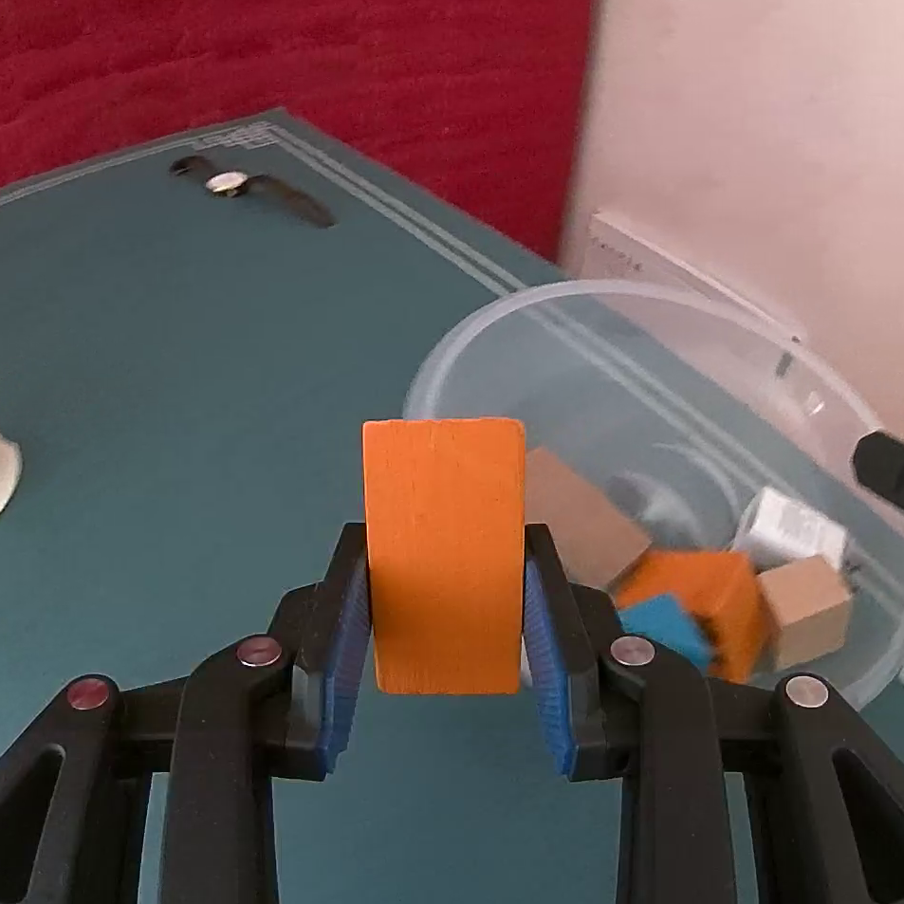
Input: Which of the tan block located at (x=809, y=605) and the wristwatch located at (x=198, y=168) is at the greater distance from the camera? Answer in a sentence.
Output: Between the tan block located at (x=809, y=605) and the wristwatch located at (x=198, y=168), the one lying at greater depth is the wristwatch.
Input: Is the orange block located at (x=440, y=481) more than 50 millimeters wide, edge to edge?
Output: No
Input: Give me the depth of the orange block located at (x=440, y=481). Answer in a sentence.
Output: In camera coordinates, the orange block located at (x=440, y=481) has a depth of 103 millimeters.
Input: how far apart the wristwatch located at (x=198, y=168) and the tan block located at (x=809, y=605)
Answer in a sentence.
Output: Between the wristwatch located at (x=198, y=168) and the tan block located at (x=809, y=605), the distance is 485 millimeters.
